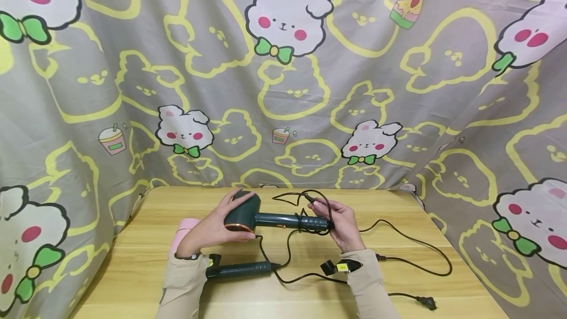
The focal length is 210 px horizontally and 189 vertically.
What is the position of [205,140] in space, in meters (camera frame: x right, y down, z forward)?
(-0.250, -0.069, 0.661)

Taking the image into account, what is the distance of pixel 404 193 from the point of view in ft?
2.74

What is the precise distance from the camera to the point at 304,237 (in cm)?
62.7

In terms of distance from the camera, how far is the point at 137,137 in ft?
2.12

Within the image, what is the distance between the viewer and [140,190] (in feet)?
2.17

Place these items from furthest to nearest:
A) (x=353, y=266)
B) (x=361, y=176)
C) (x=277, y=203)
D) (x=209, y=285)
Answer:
(x=361, y=176) → (x=277, y=203) → (x=209, y=285) → (x=353, y=266)

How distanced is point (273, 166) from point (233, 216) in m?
0.32

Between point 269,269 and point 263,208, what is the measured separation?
22.7cm

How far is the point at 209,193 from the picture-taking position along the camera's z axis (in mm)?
771

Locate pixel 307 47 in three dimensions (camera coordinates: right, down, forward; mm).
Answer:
(60, -317, 522)

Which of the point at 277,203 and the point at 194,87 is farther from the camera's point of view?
the point at 277,203

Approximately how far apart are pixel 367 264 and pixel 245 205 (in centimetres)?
29.1

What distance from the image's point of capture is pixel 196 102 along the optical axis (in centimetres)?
57.2

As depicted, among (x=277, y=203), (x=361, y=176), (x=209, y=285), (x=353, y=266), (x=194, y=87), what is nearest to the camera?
(x=353, y=266)

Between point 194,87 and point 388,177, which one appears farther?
point 388,177

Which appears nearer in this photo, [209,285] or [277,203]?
[209,285]

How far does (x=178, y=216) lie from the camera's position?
26.30 inches

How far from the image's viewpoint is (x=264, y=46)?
0.50 m

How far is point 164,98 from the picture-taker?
1.821 feet

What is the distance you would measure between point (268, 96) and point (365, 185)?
1.764 feet

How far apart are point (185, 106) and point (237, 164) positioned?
0.855 feet

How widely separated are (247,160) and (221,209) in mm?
298

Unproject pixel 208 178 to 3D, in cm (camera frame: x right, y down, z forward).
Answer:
(-26.9, 7.1, 73.9)
